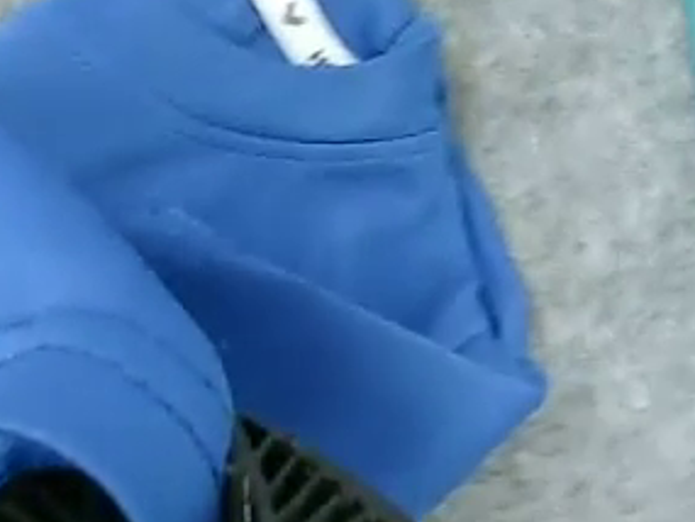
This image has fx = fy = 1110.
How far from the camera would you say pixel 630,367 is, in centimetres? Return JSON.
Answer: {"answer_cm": 27.6}
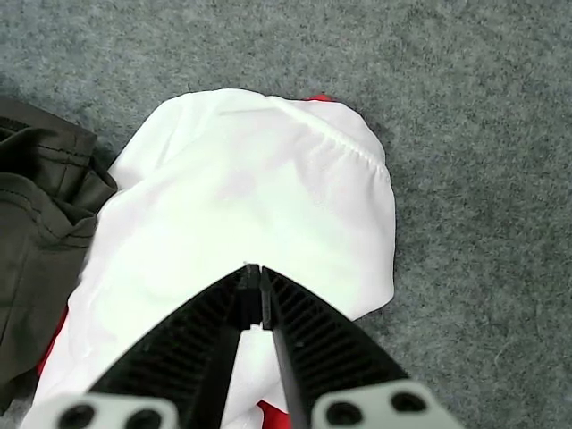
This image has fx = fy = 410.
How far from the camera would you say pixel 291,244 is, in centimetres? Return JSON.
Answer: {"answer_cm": 20.1}
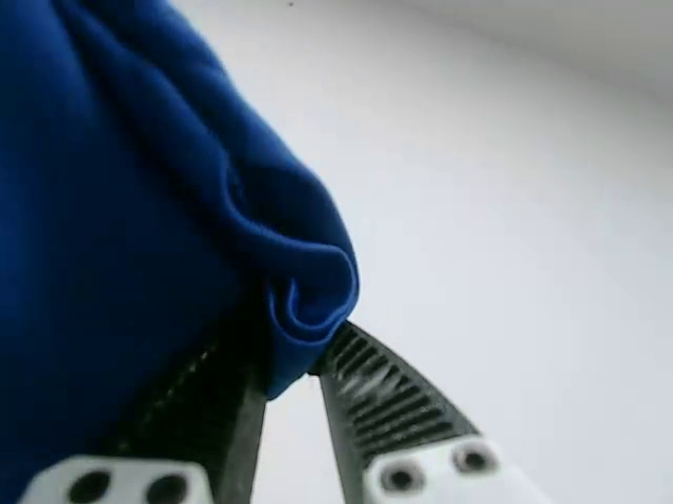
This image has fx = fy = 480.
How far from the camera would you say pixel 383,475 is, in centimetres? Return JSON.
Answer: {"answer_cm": 7.6}
